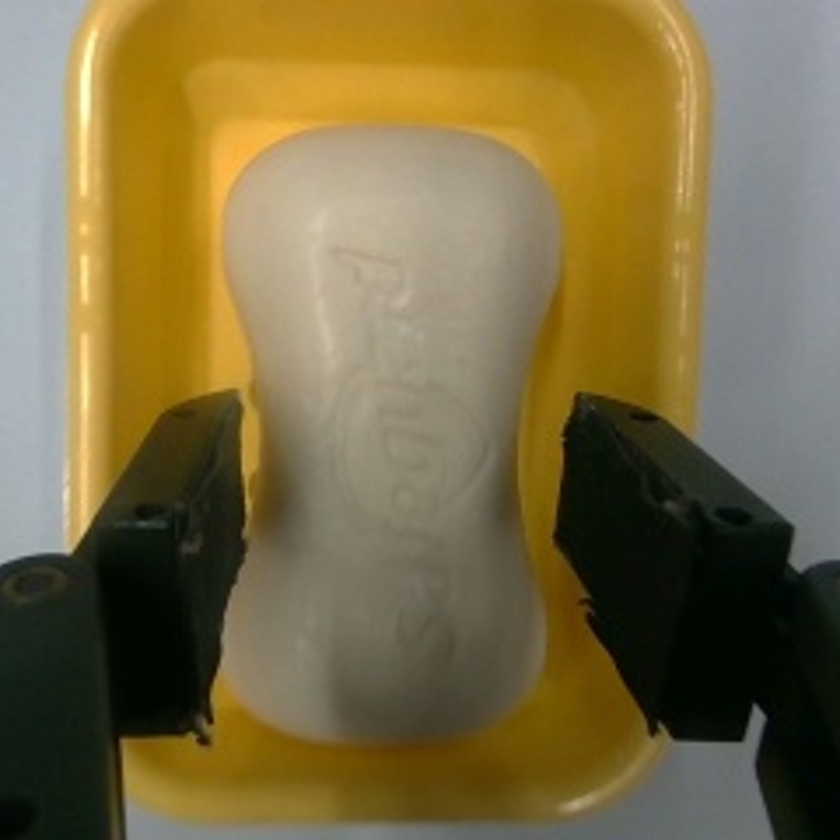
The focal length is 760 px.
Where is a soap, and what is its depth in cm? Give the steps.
Position in the image: (393, 218)
Edges: (392, 127), (392, 740)
Size in the image = 740 - 127 = 613 px
Actual size ≈ 7.3 cm
Distance = focal length × actual size / size in the image = 760 × 7.3 / 613 = 9.1 cm
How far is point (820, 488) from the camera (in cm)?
15.2
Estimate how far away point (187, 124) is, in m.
0.125
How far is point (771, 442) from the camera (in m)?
0.150
